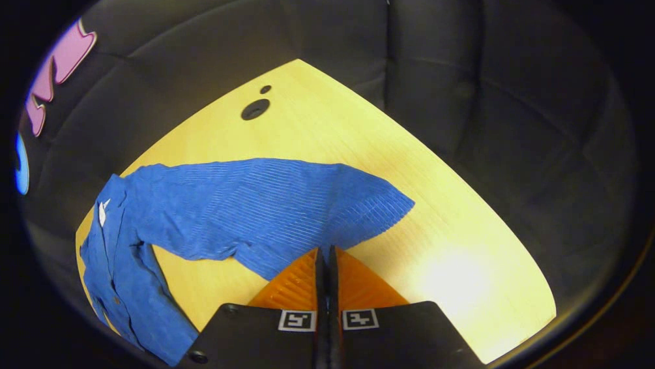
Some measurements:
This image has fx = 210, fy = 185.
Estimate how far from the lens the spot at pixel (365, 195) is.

Approx. 6.8 inches.

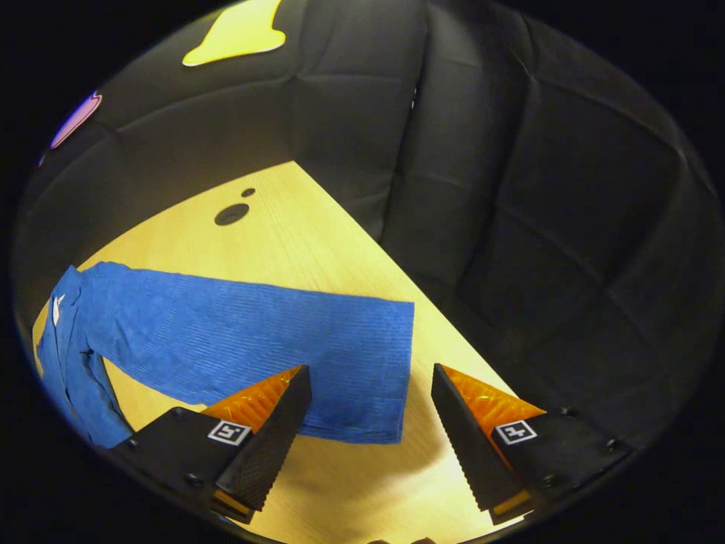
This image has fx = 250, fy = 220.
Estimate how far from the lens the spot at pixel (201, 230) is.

Approx. 11.0 inches.

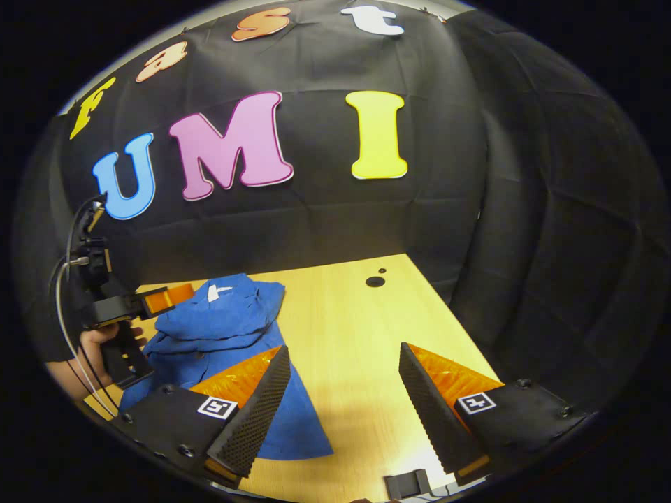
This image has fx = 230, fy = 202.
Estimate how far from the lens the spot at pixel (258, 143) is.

Approx. 20.3 inches.

